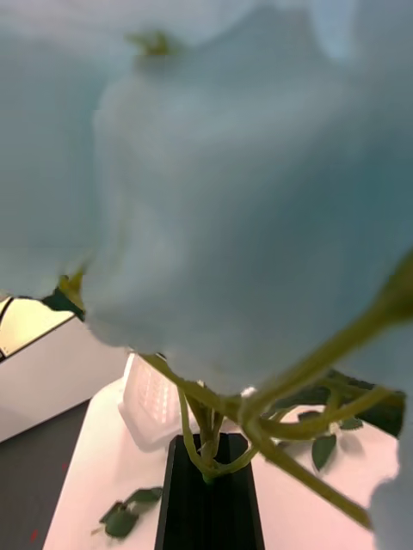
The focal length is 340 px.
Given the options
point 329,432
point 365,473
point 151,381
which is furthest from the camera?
point 151,381

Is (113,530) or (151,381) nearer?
(113,530)

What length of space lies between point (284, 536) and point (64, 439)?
2344 mm

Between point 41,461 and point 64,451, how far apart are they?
169 millimetres

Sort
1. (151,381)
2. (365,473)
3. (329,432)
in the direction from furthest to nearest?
(151,381), (329,432), (365,473)

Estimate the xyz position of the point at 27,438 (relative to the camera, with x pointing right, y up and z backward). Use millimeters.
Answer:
(-1335, -1248, -2565)

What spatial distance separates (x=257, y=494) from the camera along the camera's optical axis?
17.41 inches

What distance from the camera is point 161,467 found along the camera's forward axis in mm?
567

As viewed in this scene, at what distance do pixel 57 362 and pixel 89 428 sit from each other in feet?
6.252

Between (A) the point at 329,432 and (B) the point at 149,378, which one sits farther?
(B) the point at 149,378

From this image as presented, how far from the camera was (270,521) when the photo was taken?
404mm

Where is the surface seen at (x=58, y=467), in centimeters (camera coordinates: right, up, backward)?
(-87.9, -118.0, -205.5)

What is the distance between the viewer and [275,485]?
44.2cm

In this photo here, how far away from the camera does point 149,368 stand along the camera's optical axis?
76.5 cm

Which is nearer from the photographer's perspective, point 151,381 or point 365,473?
point 365,473

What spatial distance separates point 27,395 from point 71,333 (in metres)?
0.643

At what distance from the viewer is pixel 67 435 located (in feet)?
7.710

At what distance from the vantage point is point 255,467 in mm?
481

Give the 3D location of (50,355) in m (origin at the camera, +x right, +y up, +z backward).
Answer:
(-1.113, -0.582, -2.468)

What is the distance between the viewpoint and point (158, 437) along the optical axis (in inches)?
22.62

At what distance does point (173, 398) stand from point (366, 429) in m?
0.390

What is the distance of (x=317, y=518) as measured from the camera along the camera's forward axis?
1.252 ft

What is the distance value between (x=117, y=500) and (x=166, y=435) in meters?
0.126
